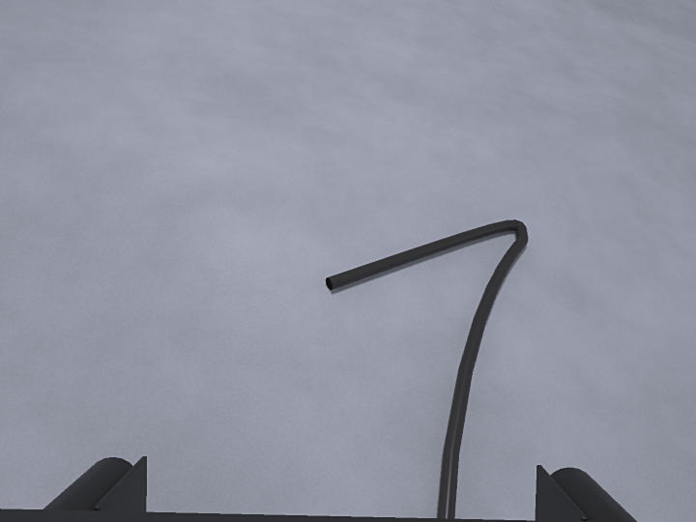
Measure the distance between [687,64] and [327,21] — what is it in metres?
0.302

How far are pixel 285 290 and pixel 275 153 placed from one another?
0.081 meters

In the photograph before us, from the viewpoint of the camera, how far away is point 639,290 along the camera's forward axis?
0.254 metres

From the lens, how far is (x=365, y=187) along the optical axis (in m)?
0.260

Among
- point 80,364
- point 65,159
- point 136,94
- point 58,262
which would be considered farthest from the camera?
point 136,94

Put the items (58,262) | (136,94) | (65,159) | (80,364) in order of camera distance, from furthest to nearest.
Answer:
(136,94) > (65,159) > (58,262) > (80,364)

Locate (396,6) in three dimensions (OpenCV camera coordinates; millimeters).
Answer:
(35, -183, 402)

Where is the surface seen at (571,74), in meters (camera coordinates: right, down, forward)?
(0.156, -0.130, 0.390)

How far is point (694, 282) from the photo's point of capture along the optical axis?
0.875 ft

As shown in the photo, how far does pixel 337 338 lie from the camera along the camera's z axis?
0.658 ft

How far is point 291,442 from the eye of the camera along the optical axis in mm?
171

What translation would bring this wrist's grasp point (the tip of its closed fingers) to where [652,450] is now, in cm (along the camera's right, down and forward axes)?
(10.9, 1.4, 7.8)

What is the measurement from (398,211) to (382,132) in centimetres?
5.9

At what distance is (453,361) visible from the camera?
205 millimetres

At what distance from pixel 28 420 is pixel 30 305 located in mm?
41

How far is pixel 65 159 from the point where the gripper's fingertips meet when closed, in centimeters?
18.5

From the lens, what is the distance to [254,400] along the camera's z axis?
0.178 m

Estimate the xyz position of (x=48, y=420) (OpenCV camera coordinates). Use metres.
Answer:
(-0.086, 0.045, 0.160)

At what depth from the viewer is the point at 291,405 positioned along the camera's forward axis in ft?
0.589

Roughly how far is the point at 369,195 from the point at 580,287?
102mm

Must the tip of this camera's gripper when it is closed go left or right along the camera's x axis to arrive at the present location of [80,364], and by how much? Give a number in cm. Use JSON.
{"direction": "left", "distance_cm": 8.1}

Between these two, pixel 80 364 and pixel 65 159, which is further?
pixel 65 159

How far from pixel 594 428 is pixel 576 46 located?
0.329 meters

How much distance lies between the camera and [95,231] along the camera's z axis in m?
0.208

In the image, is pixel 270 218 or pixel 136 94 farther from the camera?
pixel 136 94
